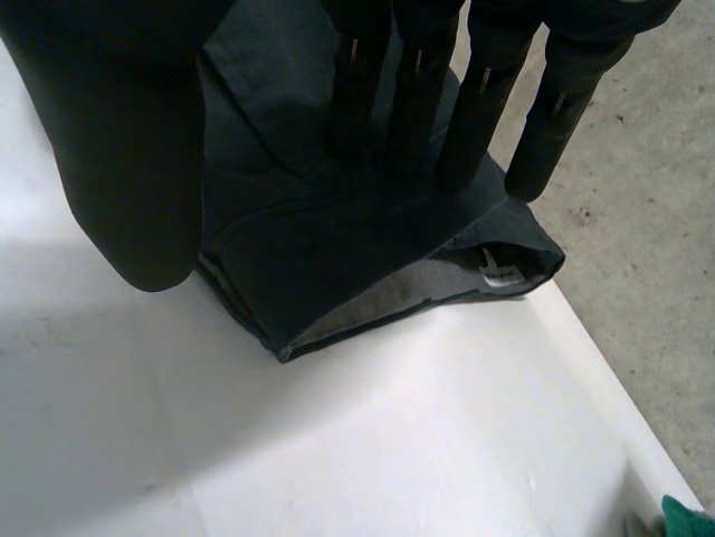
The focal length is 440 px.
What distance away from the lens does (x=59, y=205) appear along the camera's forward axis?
5.08 inches

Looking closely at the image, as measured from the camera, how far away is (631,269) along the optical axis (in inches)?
20.41

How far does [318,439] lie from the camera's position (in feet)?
0.49

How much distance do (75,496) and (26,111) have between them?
11.7 centimetres

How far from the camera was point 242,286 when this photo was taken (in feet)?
0.46

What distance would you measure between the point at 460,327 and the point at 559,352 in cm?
17.4

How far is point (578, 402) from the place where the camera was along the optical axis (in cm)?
35.9

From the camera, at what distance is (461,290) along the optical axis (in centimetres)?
29.1

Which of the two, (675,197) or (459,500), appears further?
(675,197)

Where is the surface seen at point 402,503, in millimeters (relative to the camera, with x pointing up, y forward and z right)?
(-88, 160, 18)

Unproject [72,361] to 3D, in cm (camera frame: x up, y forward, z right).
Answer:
(-2.4, 10.8, -7.0)

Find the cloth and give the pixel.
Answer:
(334, 269)

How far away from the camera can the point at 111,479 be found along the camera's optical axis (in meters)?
0.10

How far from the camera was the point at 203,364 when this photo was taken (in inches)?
5.28

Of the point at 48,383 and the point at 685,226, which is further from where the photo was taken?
the point at 685,226

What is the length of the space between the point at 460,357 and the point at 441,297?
39 millimetres

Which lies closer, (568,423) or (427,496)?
(427,496)

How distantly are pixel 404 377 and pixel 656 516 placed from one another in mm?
293
